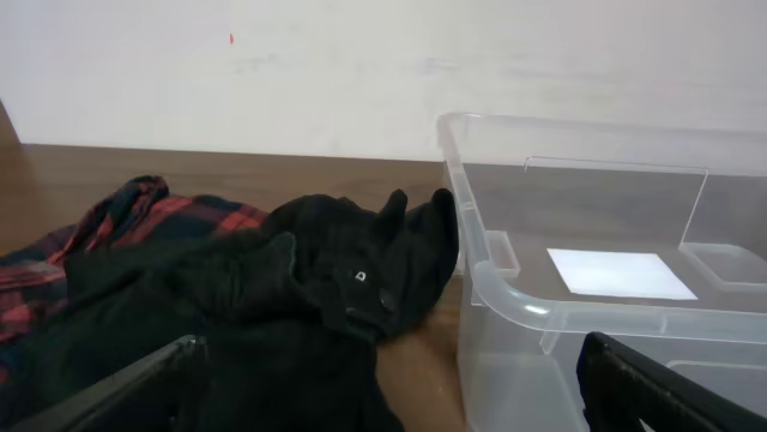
**Question:** What direction, left or right, puts the gripper in line with the black garment seen at [324, 270]? Reply in plain English.
**Answer:** Left, that's it.

**Question:** What forward advance puts the fingertips level with the black garment seen at [324, 270]? Reply in plain English.
**Answer:** Still 6.7 inches.

